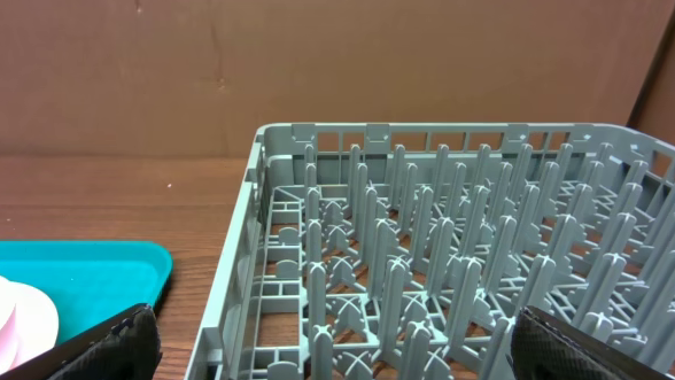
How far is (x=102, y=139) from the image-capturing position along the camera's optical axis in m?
0.597

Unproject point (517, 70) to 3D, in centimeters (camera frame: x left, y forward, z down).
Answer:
(-27.4, 56.9, -18.2)

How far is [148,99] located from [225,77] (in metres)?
0.127

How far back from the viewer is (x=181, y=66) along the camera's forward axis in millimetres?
546

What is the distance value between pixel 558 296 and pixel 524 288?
0.261 ft

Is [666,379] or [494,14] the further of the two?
[494,14]

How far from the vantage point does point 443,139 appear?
0.508m

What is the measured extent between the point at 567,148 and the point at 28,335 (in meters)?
0.573

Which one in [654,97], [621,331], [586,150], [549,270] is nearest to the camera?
[549,270]

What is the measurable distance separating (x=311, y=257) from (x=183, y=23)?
16.37 inches

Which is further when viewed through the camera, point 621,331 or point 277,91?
point 277,91

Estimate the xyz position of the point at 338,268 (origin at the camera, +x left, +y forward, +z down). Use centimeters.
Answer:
(0.0, 33.2, 6.9)

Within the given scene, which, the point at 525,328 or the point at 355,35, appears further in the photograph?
the point at 355,35

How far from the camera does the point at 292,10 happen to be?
51.5 centimetres

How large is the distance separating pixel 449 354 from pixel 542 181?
0.791 ft

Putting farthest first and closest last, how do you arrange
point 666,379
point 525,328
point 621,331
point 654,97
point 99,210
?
point 654,97
point 99,210
point 621,331
point 525,328
point 666,379

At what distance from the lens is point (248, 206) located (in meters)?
0.292

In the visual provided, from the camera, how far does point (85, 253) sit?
369mm

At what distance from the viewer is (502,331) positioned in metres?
0.203

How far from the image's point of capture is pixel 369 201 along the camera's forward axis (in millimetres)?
337

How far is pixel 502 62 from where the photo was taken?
1.844ft

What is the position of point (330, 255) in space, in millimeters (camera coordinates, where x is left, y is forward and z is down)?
(8, 381, 67)

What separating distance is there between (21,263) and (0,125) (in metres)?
0.361
